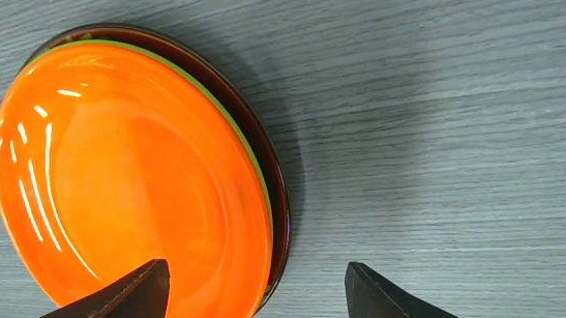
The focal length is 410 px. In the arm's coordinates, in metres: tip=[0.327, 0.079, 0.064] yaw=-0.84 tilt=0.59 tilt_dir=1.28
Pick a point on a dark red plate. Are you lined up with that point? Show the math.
Dark red plate: at (280, 194)
Going straight down, the gripper lands at: (270, 248)
Offset right in the picture ≈ 0.001 m
Offset up in the picture ≈ 0.019 m
Picture right, in the arm's axes = (cos(yaw), sin(yaw)) = (cos(-0.84), sin(-0.84)) = (0.667, -0.745)
Picture up, in the arm's axes = (-sin(yaw), cos(yaw)) = (0.745, 0.667)
Move = offset right × picture right + offset up × picture up = 0.001 × (0.667, -0.745) + 0.019 × (0.745, 0.667) = (0.015, 0.012) m
New position = tip + move = (0.327, 0.079) + (0.015, 0.012) = (0.342, 0.091) m
Length of the move = √(0.015² + 0.012²) = 0.019 m
Lined up (within 0.02 m)? 0.019 < 0.02, so yes
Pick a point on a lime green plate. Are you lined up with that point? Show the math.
Lime green plate: at (209, 94)
Going straight down, the gripper lands at: (270, 248)
Offset right in the picture ≈ -0.025 m
Offset up in the picture ≈ 0.060 m
Picture right, in the arm's axes = (cos(yaw), sin(yaw)) = (cos(-0.84), sin(-0.84)) = (0.667, -0.745)
Picture up, in the arm's axes = (-sin(yaw), cos(yaw)) = (0.745, 0.667)
Move = offset right × picture right + offset up × picture up = -0.025 × (0.667, -0.745) + 0.060 × (0.745, 0.667) = (0.028, 0.059) m
New position = tip + move = (0.327, 0.079) + (0.028, 0.059) = (0.355, 0.138) m
Length of the move = √(0.028² + 0.059²) = 0.065 m
Lined up (within 0.02 m)? 0.065 ≥ 0.02, so no
